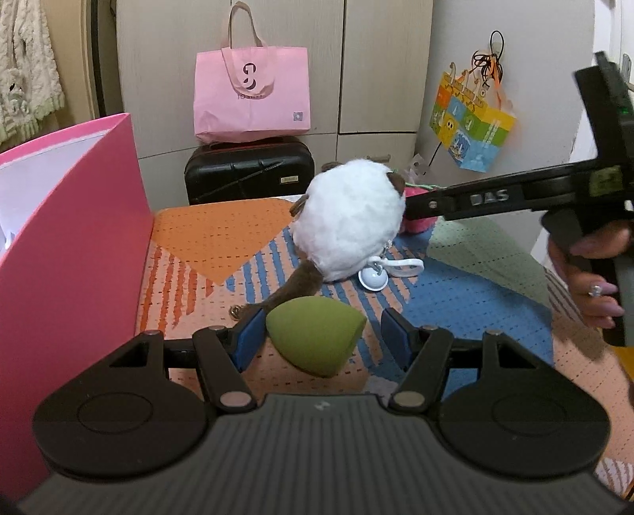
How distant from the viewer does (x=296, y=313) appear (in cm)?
14.2

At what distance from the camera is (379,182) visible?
0.185 metres

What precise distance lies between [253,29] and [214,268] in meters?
0.803

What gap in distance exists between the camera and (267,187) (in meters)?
0.764

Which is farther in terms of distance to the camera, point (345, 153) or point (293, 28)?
point (345, 153)

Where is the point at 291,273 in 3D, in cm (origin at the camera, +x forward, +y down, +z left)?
(21.4, 2.1, 2.1)

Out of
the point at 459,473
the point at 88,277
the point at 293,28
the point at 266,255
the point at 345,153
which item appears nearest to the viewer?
the point at 459,473

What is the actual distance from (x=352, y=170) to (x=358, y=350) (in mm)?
113

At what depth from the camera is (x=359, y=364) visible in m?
0.158

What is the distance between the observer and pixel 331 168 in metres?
0.200

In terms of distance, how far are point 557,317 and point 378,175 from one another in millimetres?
191

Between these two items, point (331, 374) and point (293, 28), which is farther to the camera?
point (293, 28)

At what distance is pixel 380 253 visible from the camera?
195 millimetres

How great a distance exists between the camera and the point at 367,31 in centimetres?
77.7

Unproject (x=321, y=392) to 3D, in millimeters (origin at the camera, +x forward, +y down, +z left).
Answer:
(142, 78, -1)

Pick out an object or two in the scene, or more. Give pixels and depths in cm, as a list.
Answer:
- pink box (75, 245): 9.9 cm
- white plush (350, 224): 18.1 cm
- green cone-shaped sponge (314, 339): 13.6 cm
- colourful bag (472, 124): 64.9 cm

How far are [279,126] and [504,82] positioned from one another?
643 mm

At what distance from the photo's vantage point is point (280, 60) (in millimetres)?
695
